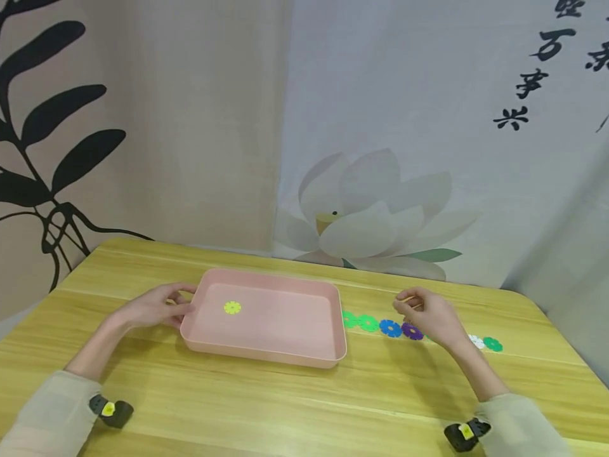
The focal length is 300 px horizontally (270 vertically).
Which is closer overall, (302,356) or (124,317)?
(124,317)

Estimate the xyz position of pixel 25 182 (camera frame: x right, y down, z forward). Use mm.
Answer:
(-458, -85, 453)

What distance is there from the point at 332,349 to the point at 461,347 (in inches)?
7.48

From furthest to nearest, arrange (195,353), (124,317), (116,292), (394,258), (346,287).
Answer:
(394,258) → (346,287) → (116,292) → (195,353) → (124,317)

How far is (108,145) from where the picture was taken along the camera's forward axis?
0.53 m

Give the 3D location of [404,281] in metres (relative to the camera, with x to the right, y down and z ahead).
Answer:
(0.229, 0.136, 0.735)

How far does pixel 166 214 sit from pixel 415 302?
1.738 ft

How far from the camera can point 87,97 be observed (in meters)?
0.47

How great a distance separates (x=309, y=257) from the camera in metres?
0.71

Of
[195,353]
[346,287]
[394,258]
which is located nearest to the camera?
[195,353]

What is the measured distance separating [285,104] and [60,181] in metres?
0.43

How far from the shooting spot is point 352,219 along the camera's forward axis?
0.65 meters

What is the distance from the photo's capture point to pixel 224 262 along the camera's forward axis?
26.51 inches

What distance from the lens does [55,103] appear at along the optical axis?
447 millimetres

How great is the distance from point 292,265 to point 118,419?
1.423 feet

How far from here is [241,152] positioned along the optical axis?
54.0 centimetres

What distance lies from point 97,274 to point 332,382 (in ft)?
1.62

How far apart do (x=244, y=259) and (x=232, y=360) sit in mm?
269

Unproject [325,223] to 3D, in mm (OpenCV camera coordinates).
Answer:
(43, -12, 662)

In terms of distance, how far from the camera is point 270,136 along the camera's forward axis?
1.712 feet

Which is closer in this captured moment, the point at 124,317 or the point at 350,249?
the point at 124,317

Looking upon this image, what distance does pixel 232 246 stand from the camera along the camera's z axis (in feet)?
2.26

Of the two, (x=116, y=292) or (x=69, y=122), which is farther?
(x=116, y=292)
